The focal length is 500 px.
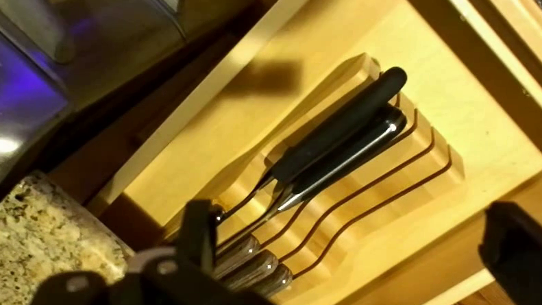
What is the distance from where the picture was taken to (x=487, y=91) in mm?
444

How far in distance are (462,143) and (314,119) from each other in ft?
0.469

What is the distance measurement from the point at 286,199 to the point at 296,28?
0.494 ft

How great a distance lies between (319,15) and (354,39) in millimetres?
37

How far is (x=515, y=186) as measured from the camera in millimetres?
483

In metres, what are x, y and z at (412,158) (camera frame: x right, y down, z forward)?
(0.121, 0.006, 0.435)

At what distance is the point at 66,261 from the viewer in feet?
1.269

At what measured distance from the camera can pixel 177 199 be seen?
1.772 feet

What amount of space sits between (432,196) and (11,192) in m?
0.346

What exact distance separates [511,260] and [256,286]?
1.215 ft

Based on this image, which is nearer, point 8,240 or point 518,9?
point 518,9

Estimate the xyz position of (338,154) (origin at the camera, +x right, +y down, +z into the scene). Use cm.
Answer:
(5.5, 0.2, 41.8)

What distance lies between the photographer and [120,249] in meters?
0.393

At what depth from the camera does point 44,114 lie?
1.207ft

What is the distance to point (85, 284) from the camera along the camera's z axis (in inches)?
4.09

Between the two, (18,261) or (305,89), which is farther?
(305,89)

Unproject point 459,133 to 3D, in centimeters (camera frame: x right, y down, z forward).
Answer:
(17.3, -1.7, 46.8)

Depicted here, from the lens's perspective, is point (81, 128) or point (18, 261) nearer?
point (18, 261)

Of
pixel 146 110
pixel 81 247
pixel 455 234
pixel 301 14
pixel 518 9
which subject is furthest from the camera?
pixel 146 110

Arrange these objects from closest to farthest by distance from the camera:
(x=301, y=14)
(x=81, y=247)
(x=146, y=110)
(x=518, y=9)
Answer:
1. (x=518, y=9)
2. (x=81, y=247)
3. (x=301, y=14)
4. (x=146, y=110)

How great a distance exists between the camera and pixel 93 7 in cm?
51.8

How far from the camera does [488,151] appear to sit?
47.1cm

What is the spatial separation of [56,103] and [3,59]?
0.155 ft
